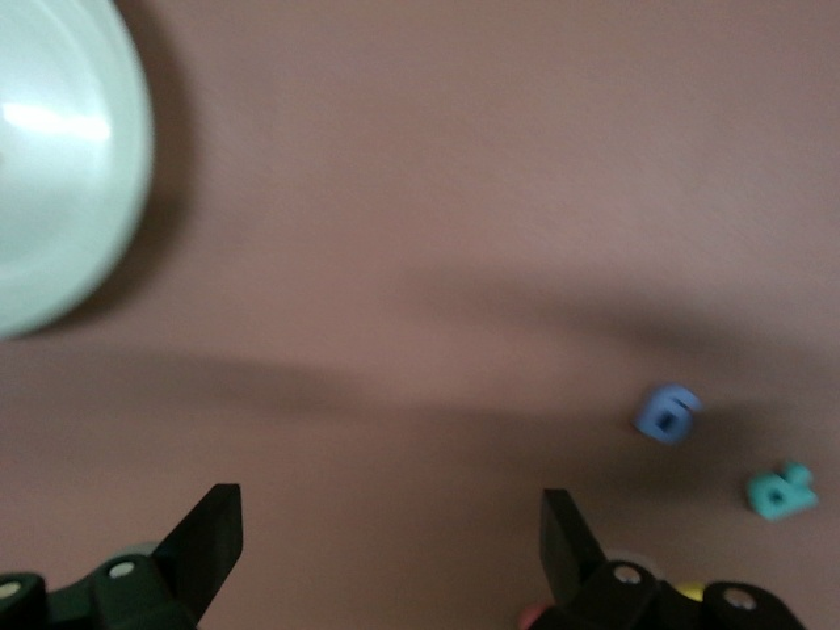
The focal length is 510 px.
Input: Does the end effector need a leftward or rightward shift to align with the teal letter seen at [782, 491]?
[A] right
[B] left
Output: [A]
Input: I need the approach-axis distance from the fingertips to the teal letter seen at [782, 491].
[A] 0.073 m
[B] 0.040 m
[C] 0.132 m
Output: [C]
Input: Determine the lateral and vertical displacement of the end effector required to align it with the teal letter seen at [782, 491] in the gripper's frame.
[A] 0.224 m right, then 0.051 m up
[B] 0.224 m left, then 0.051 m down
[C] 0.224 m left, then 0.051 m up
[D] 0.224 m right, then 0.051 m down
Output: [D]
